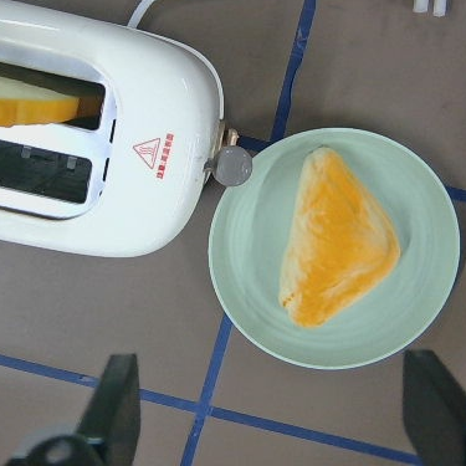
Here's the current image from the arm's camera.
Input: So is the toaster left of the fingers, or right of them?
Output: left
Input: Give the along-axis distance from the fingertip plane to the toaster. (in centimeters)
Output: 15.6
